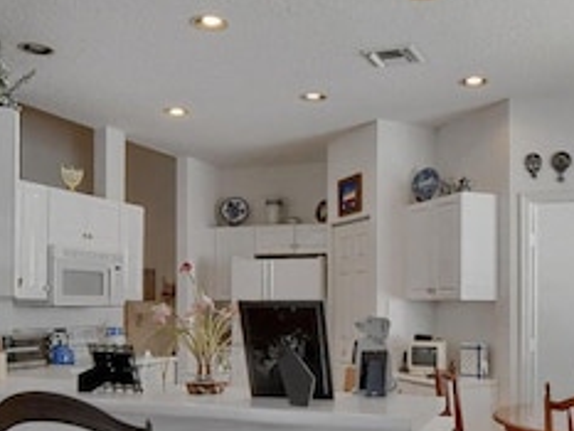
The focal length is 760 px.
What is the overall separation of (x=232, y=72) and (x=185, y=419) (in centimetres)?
287

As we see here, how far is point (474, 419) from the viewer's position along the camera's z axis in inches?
202

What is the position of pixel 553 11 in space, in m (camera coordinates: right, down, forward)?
(1.28, -0.96, 3.67)

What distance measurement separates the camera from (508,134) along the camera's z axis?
17.1 feet

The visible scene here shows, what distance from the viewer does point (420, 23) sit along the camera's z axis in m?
3.87

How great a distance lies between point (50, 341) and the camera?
16.0 feet

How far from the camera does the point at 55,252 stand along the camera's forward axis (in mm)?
4844

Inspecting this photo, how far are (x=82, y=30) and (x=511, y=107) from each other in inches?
110

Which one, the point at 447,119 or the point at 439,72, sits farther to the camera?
the point at 447,119

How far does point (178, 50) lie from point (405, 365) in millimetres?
2764

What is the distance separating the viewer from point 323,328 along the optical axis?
84.8 inches

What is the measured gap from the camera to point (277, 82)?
4858 mm

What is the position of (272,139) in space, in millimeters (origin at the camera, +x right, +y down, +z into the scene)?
(-95, -590, 6315)

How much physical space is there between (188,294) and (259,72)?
2.55 meters

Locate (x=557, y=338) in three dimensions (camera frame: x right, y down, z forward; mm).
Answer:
(2033, 925, 5465)

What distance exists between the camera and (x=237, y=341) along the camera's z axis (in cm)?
639

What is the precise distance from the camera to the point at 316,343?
2174 millimetres

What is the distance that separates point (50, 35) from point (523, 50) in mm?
2495

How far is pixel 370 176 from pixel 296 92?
104 centimetres
